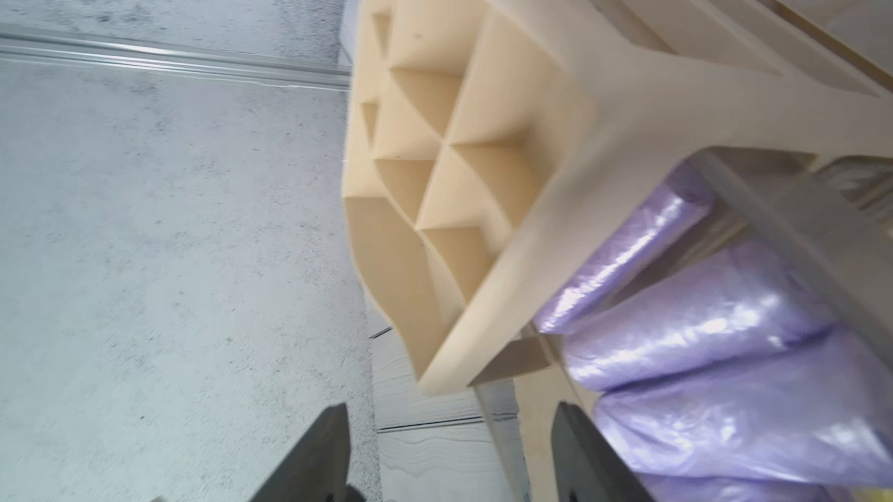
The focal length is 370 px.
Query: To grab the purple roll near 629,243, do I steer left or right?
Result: right
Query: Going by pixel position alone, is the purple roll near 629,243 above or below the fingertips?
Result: above
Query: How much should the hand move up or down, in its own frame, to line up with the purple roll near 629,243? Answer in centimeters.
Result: 0.2cm up
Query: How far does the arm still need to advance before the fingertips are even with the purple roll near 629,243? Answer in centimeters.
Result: around 7.4cm
